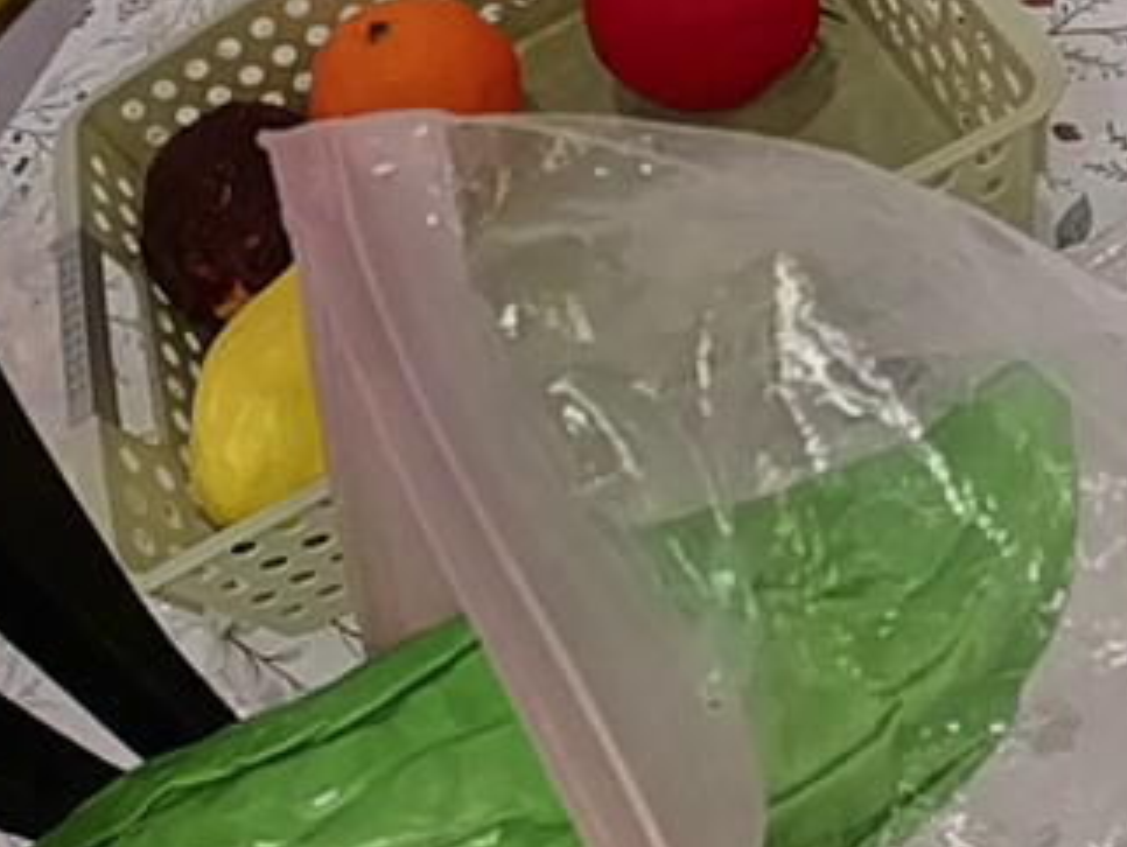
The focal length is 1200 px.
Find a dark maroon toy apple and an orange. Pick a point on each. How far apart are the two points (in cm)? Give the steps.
Dark maroon toy apple: at (215, 246), depth ≈ 37.2 cm
Orange: at (411, 54), depth ≈ 37.7 cm
Offset in the image plane ≈ 9.1 cm
Depth offset = 37.7 - 37.2 = 0.5 cm
Straight-line distance = sqrt(offset in the image plane^2 + depth offset^2) = sqrt(9.1^2 + 0.5^2) = 9.1 cm
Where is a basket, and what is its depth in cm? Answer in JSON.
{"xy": [953, 82], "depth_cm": 34.8}
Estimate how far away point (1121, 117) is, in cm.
36.9
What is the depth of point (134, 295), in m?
0.39
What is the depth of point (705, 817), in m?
0.09
